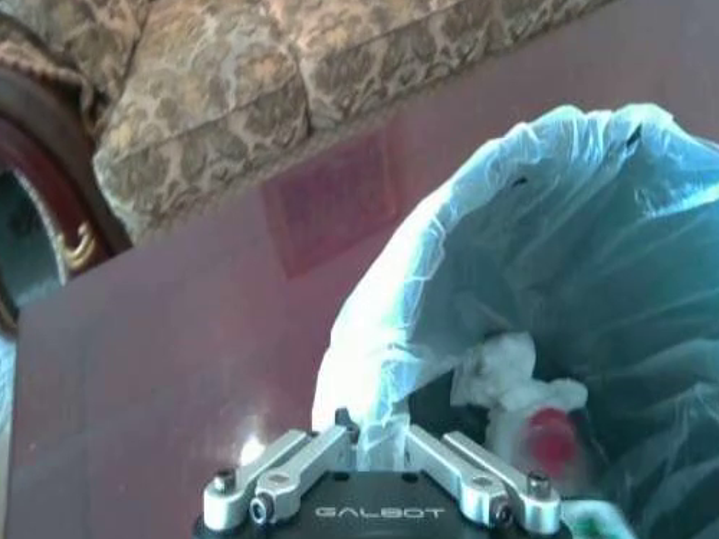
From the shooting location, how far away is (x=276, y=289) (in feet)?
2.21

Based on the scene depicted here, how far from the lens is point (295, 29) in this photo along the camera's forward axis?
1196 mm

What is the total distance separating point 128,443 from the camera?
0.57m

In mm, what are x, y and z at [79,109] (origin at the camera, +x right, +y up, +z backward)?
(-660, 282, -1069)

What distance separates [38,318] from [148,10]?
3.001 ft

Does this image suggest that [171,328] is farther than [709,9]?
No

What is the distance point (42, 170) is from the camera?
1.03 m

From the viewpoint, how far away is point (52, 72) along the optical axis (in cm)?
100.7

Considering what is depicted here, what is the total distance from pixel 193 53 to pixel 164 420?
827 millimetres

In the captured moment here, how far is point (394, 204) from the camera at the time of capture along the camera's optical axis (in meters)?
0.73

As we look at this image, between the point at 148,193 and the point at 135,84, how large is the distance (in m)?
0.21

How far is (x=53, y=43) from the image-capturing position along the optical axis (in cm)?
102.8

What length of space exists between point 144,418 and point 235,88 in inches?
27.68

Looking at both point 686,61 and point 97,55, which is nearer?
point 686,61

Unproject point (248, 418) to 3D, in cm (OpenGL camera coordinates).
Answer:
(-13.5, -13.5, -56.2)

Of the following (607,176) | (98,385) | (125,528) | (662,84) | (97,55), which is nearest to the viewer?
(607,176)

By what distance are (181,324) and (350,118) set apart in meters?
0.71

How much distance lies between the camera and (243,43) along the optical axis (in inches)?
46.32

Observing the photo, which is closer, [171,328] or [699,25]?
[171,328]

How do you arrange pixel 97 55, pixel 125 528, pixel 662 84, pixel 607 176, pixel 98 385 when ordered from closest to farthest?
1. pixel 607 176
2. pixel 125 528
3. pixel 98 385
4. pixel 662 84
5. pixel 97 55

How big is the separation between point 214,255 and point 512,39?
985mm

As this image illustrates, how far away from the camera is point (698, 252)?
24.5 cm

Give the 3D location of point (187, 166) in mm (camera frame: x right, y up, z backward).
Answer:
(-415, 188, -1110)
